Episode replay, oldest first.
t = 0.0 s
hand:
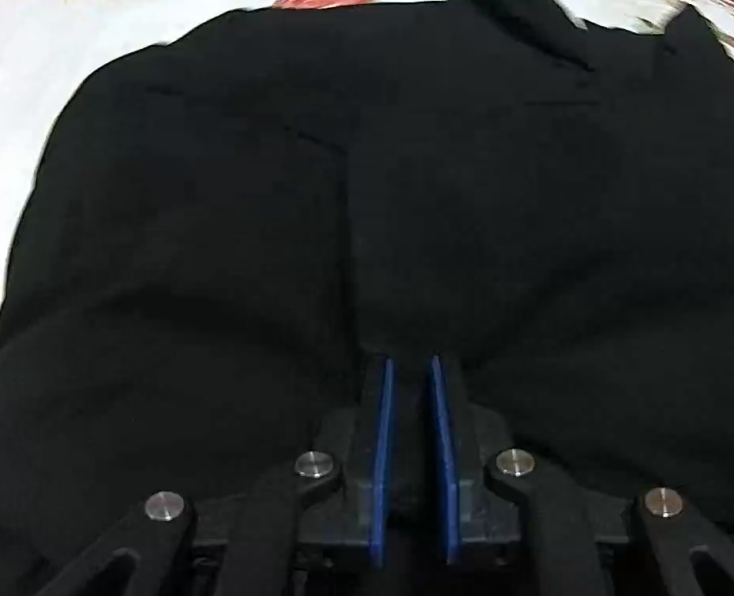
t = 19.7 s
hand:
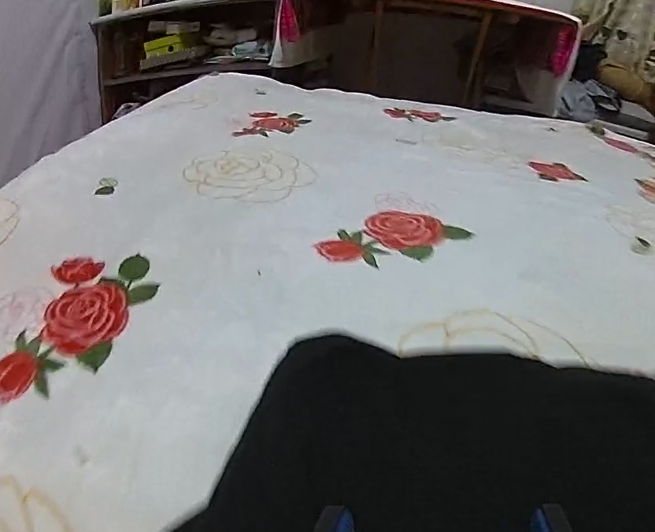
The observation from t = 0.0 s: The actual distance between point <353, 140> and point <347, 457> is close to 11 centimeters.
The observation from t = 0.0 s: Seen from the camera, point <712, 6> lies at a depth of 50 centimeters.
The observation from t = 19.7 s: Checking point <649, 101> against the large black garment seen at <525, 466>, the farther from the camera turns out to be point <649, 101>.
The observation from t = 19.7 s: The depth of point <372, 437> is 20 centimeters.
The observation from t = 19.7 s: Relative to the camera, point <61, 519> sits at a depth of 22 centimeters.
